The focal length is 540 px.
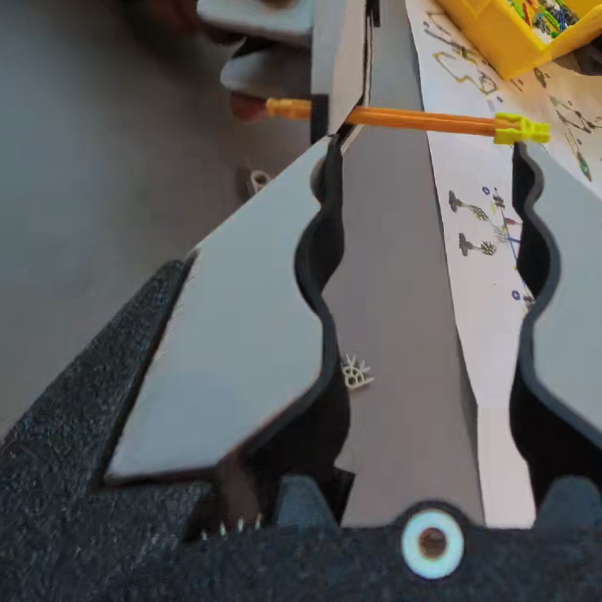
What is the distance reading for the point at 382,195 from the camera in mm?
294

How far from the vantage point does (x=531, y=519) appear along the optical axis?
250mm

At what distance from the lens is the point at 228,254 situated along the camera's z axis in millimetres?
100

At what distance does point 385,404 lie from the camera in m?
0.242

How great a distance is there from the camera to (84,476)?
2.92 inches

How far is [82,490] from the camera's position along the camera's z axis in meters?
0.073

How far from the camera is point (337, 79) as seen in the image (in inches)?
6.48
